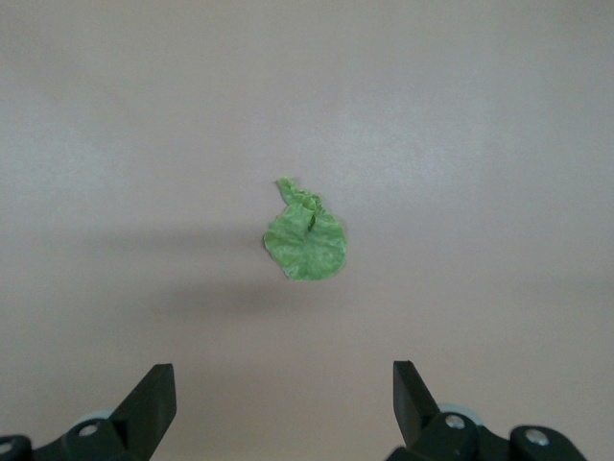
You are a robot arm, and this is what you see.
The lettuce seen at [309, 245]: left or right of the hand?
right

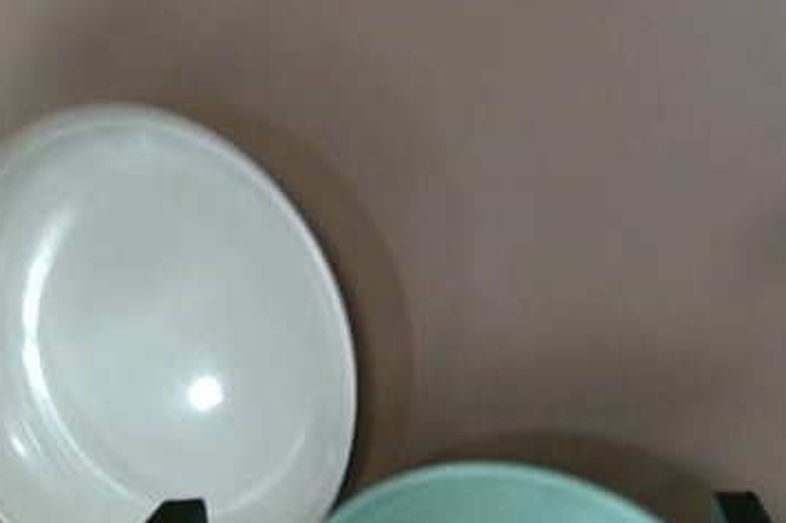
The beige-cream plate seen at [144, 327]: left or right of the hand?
left

